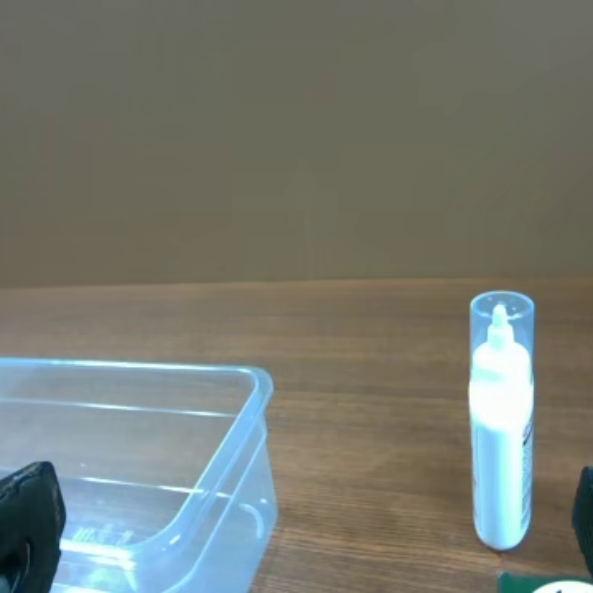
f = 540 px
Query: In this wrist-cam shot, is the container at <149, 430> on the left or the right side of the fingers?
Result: Hmm, left.
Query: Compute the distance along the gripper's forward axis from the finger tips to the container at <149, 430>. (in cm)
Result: 20.2 centimeters along the approach axis.
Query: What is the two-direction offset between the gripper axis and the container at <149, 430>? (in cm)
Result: Move 11.9 centimeters left and 15.1 centimeters down.
